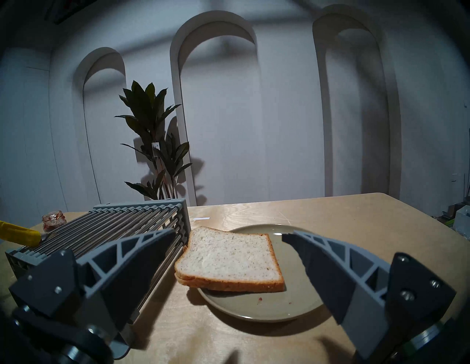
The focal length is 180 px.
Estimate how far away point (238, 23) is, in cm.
149.5
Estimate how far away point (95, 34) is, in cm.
150.9
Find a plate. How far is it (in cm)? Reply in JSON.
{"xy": [299, 298], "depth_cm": 18.3}
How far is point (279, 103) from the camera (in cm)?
149.6
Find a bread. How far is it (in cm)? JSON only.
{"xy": [217, 260], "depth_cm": 23.0}
